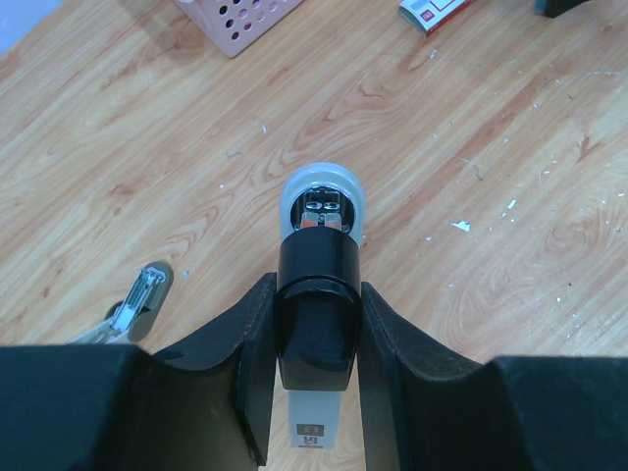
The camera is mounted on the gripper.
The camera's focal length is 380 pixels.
I'm checking: the stapler at (316, 255) further than 7 centimetres from the camera? (Y/N)

Y

What is the depth value of point (543, 202)?

30 centimetres

Point (550, 106) — depth?

31 centimetres

how far is it the stapler at (316, 255) to point (543, 202)

25 centimetres

Which one is more in the foreground, point (338, 273) or point (203, 192)?

point (338, 273)

Point (264, 37) or point (492, 417): which one is nearer the camera?

point (492, 417)

what depth is point (585, 337) at

27 centimetres

So how far is point (338, 273) from point (203, 192)?

26 centimetres

